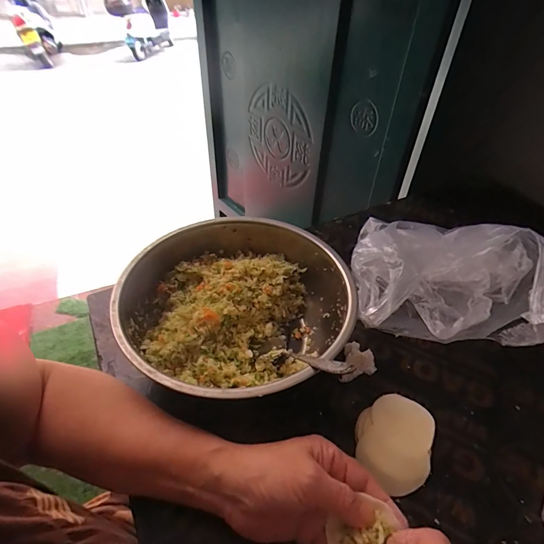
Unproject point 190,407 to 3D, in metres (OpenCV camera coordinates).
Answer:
(-0.086, 0.143, 0.375)

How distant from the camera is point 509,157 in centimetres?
73.3

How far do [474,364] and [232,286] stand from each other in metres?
0.29

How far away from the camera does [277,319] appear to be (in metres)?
0.44

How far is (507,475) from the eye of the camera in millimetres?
328

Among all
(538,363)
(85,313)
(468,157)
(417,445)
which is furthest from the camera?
(85,313)

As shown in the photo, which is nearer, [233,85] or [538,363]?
[538,363]

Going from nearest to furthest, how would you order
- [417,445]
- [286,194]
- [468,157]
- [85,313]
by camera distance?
[417,445], [468,157], [286,194], [85,313]

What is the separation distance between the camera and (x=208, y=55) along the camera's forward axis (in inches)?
37.36

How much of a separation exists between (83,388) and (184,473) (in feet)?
0.40

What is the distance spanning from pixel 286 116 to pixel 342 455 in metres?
0.75

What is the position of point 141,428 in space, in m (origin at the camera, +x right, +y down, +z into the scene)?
(-0.108, 0.130, 0.294)

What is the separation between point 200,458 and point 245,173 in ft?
3.21

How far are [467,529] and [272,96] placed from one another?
2.718 ft

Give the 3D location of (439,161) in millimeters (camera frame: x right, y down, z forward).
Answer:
(364, -240, 771)

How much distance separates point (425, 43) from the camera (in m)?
0.52

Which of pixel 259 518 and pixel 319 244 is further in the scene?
pixel 319 244

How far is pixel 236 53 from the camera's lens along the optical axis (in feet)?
2.87

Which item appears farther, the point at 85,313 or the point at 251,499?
the point at 85,313

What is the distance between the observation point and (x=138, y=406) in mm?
314

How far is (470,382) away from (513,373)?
54 mm

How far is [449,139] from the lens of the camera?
74.1 cm

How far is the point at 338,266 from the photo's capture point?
0.40 m
